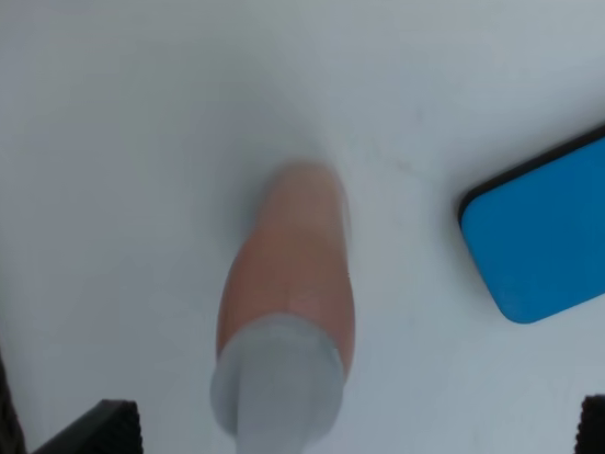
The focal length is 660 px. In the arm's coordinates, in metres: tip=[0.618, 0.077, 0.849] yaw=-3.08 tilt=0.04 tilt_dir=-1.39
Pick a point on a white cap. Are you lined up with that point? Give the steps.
White cap: pixel (276, 394)
Spot straight below the gripper: (351, 366)
Offset right in the image: about -0.015 m
Offset up in the image: about 0.000 m
Image right, in the arm's axes = (cos(yaw), sin(yaw)) = (cos(-3.08), sin(-3.08)) = (-0.998, -0.062)
Image up, in the arm's axes = (-sin(yaw), cos(yaw)) = (0.062, -0.998)
Move = offset right * image right + offset up * image up = -0.015 * (-0.998, -0.062) + 0.000 * (0.062, -0.998) = (0.015, 0.001) m
Target = tip + move = (0.618, 0.077) + (0.015, 0.001) = (0.633, 0.078) m
Length of the move = sqrt(0.015^2 + 0.001^2) = 0.015 m
Lined up (within 0.02 m)? 0.015 < 0.02, so yes
